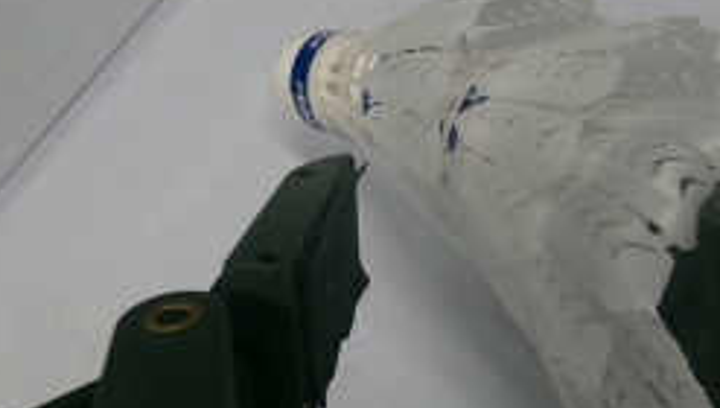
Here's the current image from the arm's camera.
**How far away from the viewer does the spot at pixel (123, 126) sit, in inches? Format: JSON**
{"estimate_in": 8.1}

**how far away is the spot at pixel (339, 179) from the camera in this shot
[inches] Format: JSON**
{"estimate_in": 3.8}

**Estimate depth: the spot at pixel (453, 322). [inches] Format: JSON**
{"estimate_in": 5.7}

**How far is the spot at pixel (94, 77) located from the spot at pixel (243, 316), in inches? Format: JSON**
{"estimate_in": 6.6}

